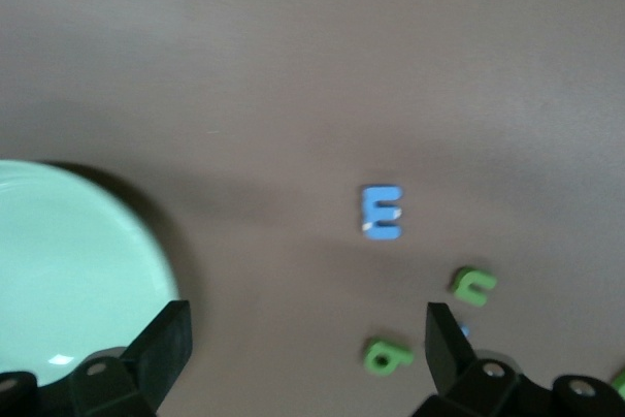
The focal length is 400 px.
**Question:** Must the end effector translate rightward to align with the pale mint-green round plate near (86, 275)?
**Answer:** no

**Question:** tcp to the pale mint-green round plate along the approach axis, how far
**Answer:** about 11cm

